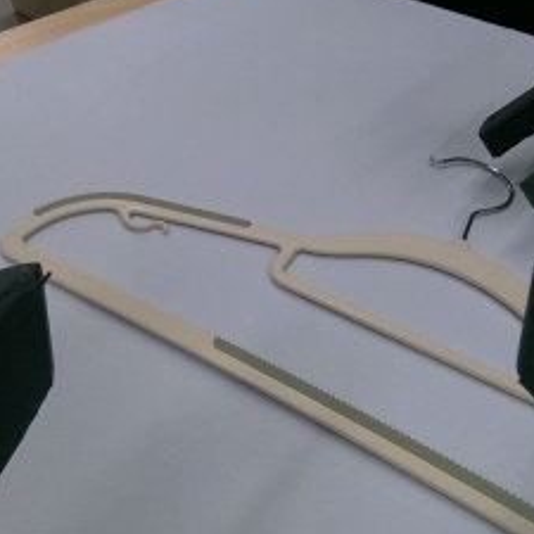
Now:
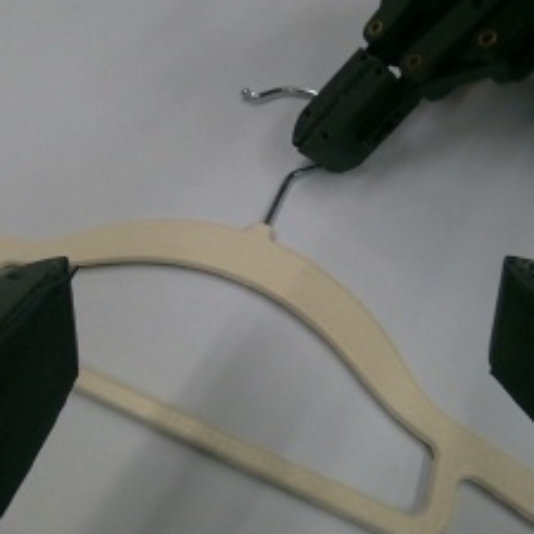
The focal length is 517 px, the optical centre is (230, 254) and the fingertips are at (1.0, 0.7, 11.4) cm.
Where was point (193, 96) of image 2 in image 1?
[397, 159]
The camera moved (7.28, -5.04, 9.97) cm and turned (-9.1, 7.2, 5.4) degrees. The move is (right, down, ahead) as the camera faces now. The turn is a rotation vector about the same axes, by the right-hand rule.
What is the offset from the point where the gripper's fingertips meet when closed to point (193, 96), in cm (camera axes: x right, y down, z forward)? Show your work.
Same point in image 1: (397, 159)
Lens distortion: small
Corrected for the turn = (397, 159) rotated by (9.1, -7.2, -5.4) degrees = (320, 63)
Disparity in x = 320 - 193 = 127 px
Pixels from centre = 320 - 230 = 90 px
Depth = (focal length * move right - pixels from centre * move ahead) / disparity = (517 * 7.28 - 90 * 9.97) / 127 = (3763.76 - 897.3) / 127 = 2866.46 / 127 = 22.6 cm
Right of the camera = (x - centre x) * depth / focal length = (193 - 230) * 22.6 / 517 = -1.6 cm
Down from the camera = (y - centre y) * depth / focal length = (96 - 254) * 22.6 / 517 = -6.9 cm
Offset = (right, down, depth) - fingertips = (-1.6, -6.9, 22.6) - (1.0, 0.7, 11.4) = (-2.6, -7.6, 11.2) cm
Between the fingers? no
